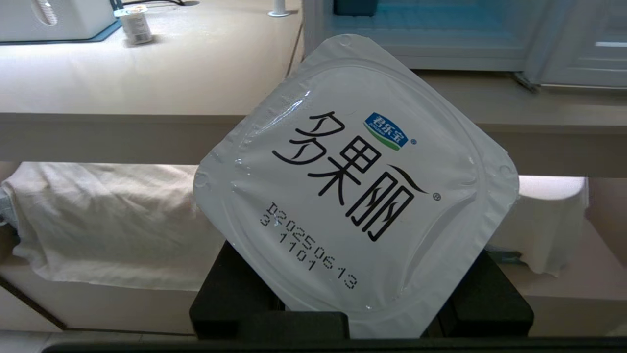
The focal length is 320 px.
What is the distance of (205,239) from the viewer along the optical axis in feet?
2.590

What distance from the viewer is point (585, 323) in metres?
0.856

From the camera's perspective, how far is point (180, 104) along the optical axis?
48.1 cm

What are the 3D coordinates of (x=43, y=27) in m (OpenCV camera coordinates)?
(-0.581, -0.321, 0.678)

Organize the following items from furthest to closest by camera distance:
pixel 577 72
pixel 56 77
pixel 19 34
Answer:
pixel 19 34 → pixel 56 77 → pixel 577 72

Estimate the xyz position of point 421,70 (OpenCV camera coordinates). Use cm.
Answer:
(18.0, -17.8, 53.4)

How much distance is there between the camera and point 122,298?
890 millimetres

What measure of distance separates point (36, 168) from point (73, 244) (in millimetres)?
221

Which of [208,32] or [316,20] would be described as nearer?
[316,20]

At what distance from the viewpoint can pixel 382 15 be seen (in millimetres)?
600

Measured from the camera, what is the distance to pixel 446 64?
517 millimetres

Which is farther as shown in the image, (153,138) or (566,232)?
(566,232)

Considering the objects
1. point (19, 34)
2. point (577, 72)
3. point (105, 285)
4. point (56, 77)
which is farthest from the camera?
point (105, 285)

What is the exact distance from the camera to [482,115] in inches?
17.60

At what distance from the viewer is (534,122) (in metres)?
0.436

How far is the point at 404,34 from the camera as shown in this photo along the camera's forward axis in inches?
21.01

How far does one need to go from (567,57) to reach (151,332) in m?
1.304

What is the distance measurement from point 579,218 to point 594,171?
1.038ft

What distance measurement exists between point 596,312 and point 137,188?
1216 millimetres

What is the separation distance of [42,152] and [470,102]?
691 millimetres

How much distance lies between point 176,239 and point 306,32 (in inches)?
23.46

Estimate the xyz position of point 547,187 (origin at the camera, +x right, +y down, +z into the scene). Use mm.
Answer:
(505, 23, 684)

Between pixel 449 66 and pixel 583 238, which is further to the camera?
pixel 583 238
